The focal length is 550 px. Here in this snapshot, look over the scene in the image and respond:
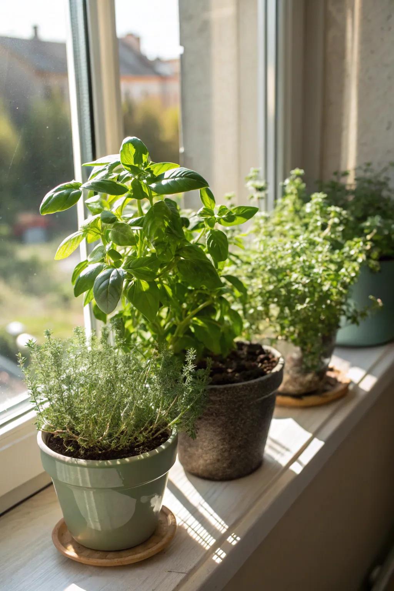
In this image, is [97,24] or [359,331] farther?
[359,331]

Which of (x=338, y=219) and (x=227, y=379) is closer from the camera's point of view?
(x=227, y=379)

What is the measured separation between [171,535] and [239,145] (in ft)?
3.61

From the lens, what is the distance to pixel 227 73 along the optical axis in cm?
149

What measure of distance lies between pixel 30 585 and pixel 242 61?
1344 millimetres

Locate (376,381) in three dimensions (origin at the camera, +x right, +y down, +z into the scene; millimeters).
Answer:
(443, 212, 1369)

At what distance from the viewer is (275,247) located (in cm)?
112

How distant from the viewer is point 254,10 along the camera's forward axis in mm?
1492

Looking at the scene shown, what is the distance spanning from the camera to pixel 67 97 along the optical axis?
0.96 meters

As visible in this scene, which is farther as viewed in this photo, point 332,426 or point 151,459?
point 332,426

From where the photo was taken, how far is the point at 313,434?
3.65 feet

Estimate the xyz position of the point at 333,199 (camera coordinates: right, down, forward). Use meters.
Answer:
(0.38, -0.27, 1.55)

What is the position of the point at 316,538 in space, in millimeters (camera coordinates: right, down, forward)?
(253, 516, 1176)

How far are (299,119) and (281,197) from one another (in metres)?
0.27

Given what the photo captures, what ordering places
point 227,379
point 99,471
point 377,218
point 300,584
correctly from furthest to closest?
point 377,218 → point 300,584 → point 227,379 → point 99,471

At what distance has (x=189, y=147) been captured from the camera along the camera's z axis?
55.3 inches

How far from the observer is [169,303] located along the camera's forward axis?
0.80m

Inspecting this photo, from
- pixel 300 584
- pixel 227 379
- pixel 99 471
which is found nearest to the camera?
pixel 99 471

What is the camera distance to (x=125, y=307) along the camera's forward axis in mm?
862

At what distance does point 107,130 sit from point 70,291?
0.31 m

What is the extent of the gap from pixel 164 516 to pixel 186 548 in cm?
7

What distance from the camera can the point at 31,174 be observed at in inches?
35.8

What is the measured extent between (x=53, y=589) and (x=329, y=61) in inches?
61.7
